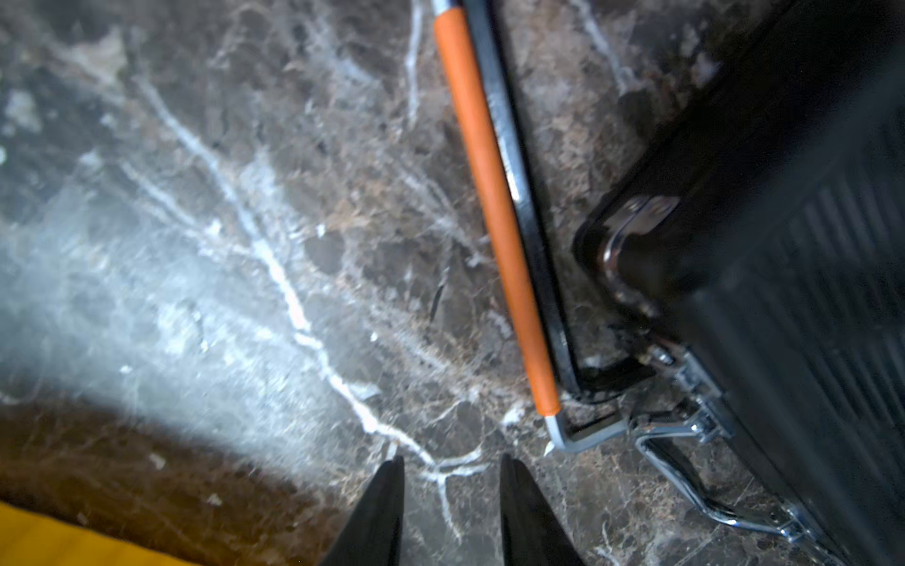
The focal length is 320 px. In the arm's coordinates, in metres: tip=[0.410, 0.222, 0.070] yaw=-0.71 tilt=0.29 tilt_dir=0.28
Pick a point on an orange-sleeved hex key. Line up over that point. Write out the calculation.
Orange-sleeved hex key: at (450, 24)
Where the gripper would land: (431, 378)
Error right in the image ≈ 0.005 m
Error up in the image ≈ 0.127 m
Image right, in the arm's axes = (cos(yaw), sin(yaw)) = (cos(-0.71), sin(-0.71)) = (0.758, -0.652)
Image up, in the arm's axes = (-sin(yaw), cos(yaw)) = (0.652, 0.758)
Move = error right × image right + error up × image up = 0.005 × (0.758, -0.652) + 0.127 × (0.652, 0.758) = (0.087, 0.093) m
New position = tip + move = (0.410, 0.222) + (0.087, 0.093) = (0.497, 0.315) m
Length of the move = √(0.087² + 0.093²) = 0.127 m
Already lined up (within 0.02 m)? 0.127 ≥ 0.02, so no
